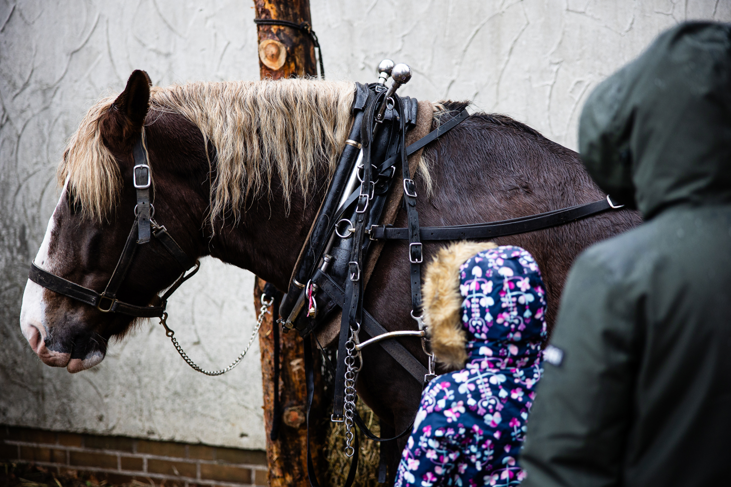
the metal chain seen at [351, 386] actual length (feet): 1.0
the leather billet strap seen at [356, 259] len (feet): 2.3
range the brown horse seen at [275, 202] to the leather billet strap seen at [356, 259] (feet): 0.8
